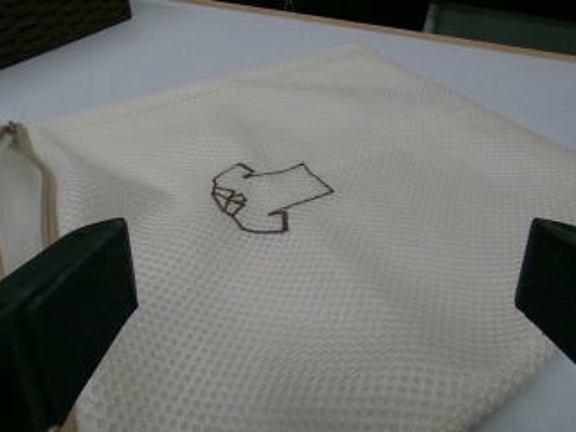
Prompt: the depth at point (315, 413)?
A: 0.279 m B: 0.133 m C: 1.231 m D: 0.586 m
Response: B: 0.133 m

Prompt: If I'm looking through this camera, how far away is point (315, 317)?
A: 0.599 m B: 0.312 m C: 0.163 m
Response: C: 0.163 m

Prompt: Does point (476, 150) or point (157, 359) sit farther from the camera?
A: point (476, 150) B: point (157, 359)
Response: A: point (476, 150)

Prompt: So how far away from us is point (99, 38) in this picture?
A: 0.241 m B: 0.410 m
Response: B: 0.410 m

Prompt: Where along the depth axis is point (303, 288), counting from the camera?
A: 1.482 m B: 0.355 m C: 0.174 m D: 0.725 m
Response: C: 0.174 m

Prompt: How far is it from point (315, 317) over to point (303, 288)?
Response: 0.016 m

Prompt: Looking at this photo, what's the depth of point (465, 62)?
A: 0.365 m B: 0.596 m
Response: A: 0.365 m

